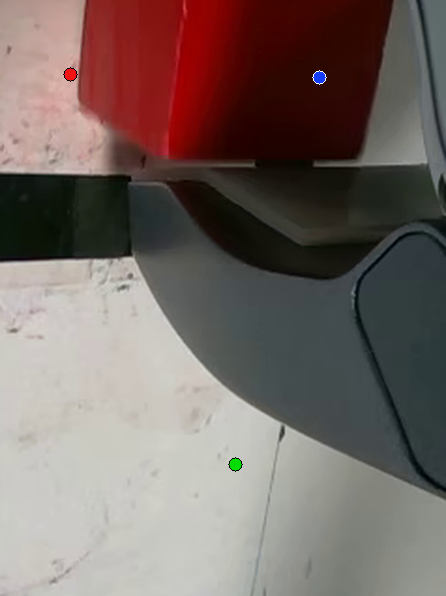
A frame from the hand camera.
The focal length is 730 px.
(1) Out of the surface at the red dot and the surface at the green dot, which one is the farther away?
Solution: surface at the green dot
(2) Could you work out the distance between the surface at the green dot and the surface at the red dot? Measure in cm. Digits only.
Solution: 11.1
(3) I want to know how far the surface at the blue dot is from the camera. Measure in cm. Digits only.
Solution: 11.3
